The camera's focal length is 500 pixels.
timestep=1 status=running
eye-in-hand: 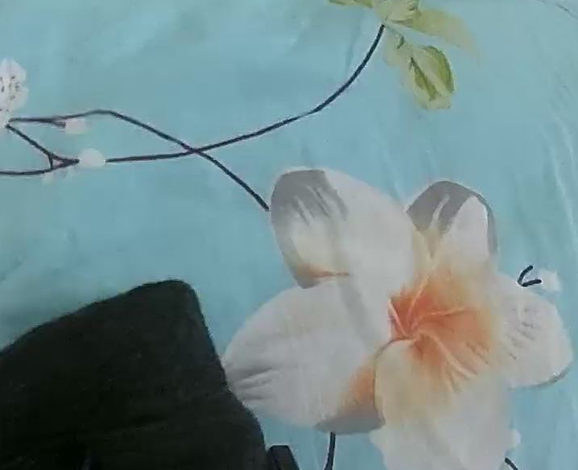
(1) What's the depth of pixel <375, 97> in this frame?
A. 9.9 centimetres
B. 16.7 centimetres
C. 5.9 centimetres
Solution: B
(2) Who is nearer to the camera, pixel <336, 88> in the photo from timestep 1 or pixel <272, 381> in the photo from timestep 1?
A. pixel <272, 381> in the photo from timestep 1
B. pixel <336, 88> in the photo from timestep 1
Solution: A
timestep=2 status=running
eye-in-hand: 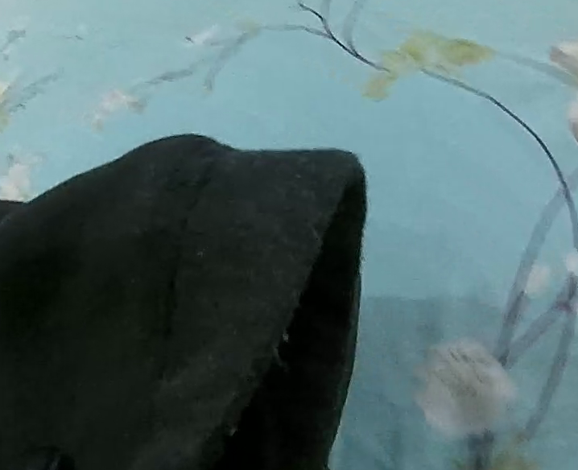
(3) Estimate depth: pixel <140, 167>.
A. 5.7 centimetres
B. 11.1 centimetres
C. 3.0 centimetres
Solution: B
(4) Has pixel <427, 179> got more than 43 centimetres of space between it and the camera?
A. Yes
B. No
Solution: B
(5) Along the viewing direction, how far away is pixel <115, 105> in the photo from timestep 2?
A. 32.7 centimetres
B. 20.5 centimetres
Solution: A
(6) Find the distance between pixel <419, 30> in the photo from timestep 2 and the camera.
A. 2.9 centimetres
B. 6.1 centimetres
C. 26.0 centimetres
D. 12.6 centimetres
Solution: C
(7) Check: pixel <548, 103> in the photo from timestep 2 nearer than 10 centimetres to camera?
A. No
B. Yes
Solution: A
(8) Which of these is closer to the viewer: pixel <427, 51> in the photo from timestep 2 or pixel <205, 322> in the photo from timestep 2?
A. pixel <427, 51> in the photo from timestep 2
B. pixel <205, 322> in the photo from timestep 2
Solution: B
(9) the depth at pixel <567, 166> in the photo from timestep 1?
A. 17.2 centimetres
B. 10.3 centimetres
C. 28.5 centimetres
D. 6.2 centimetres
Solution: A
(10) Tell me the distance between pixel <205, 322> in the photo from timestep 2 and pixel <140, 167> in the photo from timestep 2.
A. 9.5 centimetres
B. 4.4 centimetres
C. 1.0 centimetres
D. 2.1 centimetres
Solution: B
